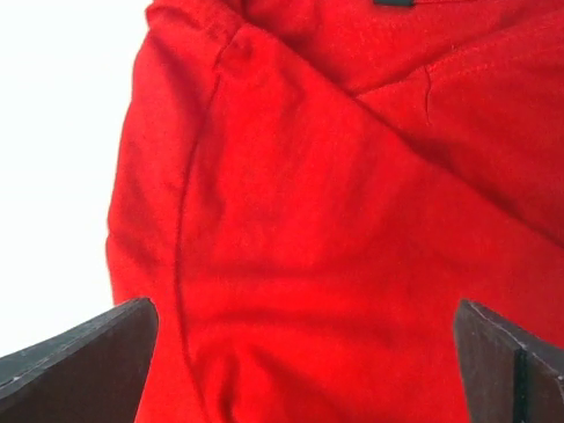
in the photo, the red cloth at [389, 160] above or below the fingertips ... above
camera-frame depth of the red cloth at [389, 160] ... 197mm
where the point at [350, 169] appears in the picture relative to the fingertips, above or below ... above
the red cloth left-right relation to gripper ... right
